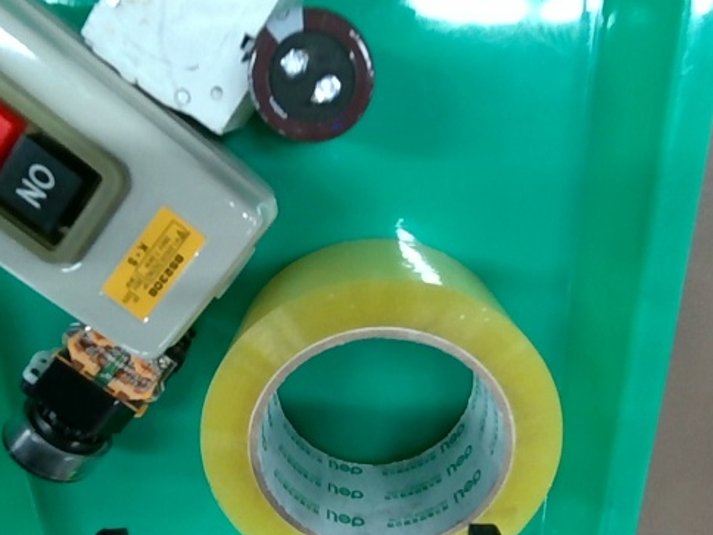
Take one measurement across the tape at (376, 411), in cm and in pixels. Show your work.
True size ~ 10.9 cm
Edge pixels: (240, 530), (506, 317)
Size in pixels = sqrt((506 - 240)**2 + (530 - 317)**2) = 341 px
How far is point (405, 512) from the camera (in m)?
0.21
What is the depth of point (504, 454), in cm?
17.9
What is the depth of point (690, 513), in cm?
24.7
